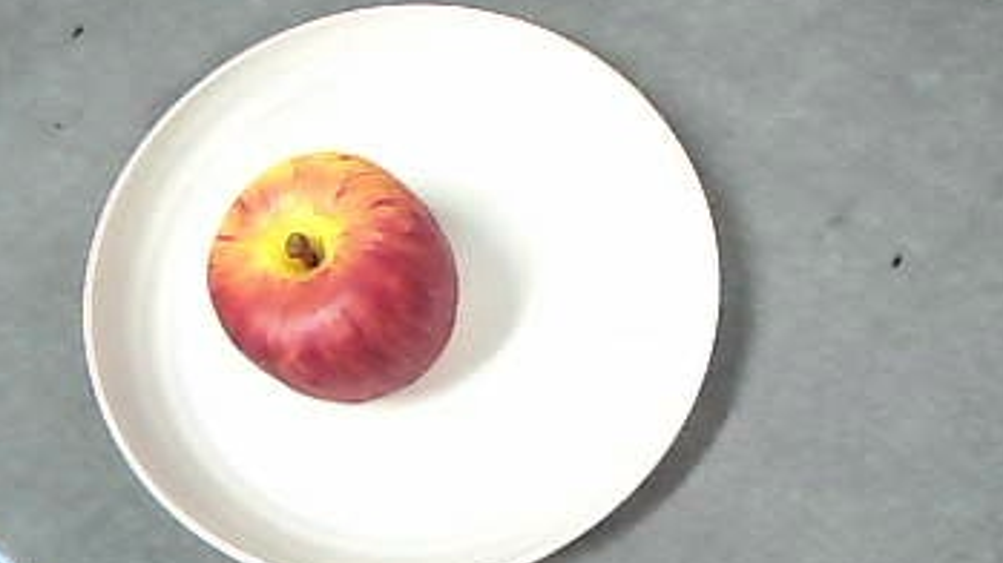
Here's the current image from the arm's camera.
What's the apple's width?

7.5 centimetres

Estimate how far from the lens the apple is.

36.8 centimetres

